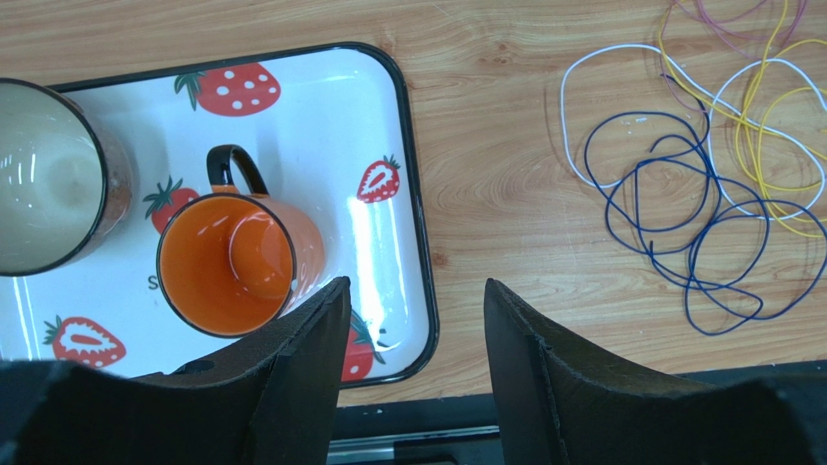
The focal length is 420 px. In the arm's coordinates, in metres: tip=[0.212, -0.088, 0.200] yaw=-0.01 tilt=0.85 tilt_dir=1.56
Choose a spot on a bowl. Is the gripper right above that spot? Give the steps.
Bowl: pixel (44, 189)
Spot straight below the gripper: (421, 255)
Offset right in the picture ~ -0.294 m
Offset up in the picture ~ 0.050 m
Picture right, in the arm's axes = (cos(yaw), sin(yaw)) = (cos(-0.01), sin(-0.01)) = (1.000, -0.010)
Picture up, in the arm's axes = (-sin(yaw), cos(yaw)) = (0.010, 1.000)
Move = offset right * picture right + offset up * picture up = -0.294 * (1.000, -0.010) + 0.050 * (0.010, 1.000) = (-0.293, 0.053) m
New position = tip + move = (0.212, -0.088) + (-0.293, 0.053) = (-0.081, -0.035) m
Distance to move = sqrt((-0.293)**2 + 0.053**2) = 0.298 m
Lined up (within 0.02 m)? 0.298 >= 0.02, so no
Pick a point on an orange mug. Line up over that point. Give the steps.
Orange mug: pixel (228, 261)
Spot straight below the gripper: (421, 255)
Offset right in the picture ~ -0.152 m
Offset up in the picture ~ -0.007 m
Picture right, in the arm's axes = (cos(yaw), sin(yaw)) = (cos(-0.01), sin(-0.01)) = (1.000, -0.010)
Picture up, in the arm's axes = (-sin(yaw), cos(yaw)) = (0.010, 1.000)
Move = offset right * picture right + offset up * picture up = -0.152 * (1.000, -0.010) + (-0.007) * (0.010, 1.000) = (-0.152, -0.005) m
New position = tip + move = (0.212, -0.088) + (-0.152, -0.005) = (0.060, -0.093) m
Distance to move = sqrt((-0.152)**2 + (-0.005)**2) = 0.152 m
Lined up already (within 0.02 m)? 0.152 >= 0.02, so no
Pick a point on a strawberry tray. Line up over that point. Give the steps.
Strawberry tray: pixel (388, 145)
Spot straight below the gripper: (421, 255)
Offset right in the picture ~ -0.026 m
Offset up in the picture ~ 0.087 m
Picture right, in the arm's axes = (cos(yaw), sin(yaw)) = (cos(-0.01), sin(-0.01)) = (1.000, -0.010)
Picture up, in the arm's axes = (-sin(yaw), cos(yaw)) = (0.010, 1.000)
Move = offset right * picture right + offset up * picture up = -0.026 * (1.000, -0.010) + 0.087 * (0.010, 1.000) = (-0.025, 0.087) m
New position = tip + move = (0.212, -0.088) + (-0.025, 0.087) = (0.187, -0.001) m
Distance to move = sqrt((-0.025)**2 + 0.087**2) = 0.091 m
Lined up already (within 0.02 m)? 0.091 >= 0.02, so no
